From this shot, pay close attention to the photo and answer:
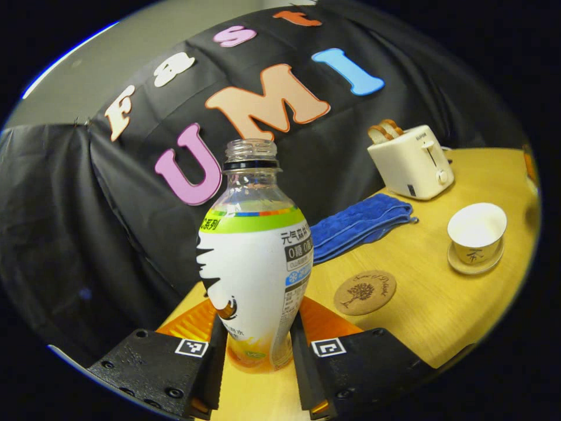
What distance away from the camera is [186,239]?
0.651m

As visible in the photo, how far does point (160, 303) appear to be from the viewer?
1.769 feet

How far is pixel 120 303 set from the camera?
0.402 metres

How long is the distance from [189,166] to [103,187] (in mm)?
445

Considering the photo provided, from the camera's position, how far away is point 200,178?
63.9cm

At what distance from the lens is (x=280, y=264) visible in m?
0.072

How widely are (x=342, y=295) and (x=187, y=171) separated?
2.212ft

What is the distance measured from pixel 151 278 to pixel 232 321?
2.393 feet

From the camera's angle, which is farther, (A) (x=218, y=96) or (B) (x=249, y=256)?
(A) (x=218, y=96)

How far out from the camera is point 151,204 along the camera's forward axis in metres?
0.610

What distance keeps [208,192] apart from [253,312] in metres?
0.640

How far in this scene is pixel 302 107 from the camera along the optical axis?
0.549 meters

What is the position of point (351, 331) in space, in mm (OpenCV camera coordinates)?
(40, 72, 75)

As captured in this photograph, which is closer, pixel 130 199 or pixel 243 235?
pixel 243 235

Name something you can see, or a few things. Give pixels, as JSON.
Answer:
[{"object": "water bottle", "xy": [254, 263]}]

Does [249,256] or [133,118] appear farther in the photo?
[133,118]

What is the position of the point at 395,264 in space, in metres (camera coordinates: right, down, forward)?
(0.171, 0.086, 0.227)

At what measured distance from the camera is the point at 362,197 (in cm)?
60.3
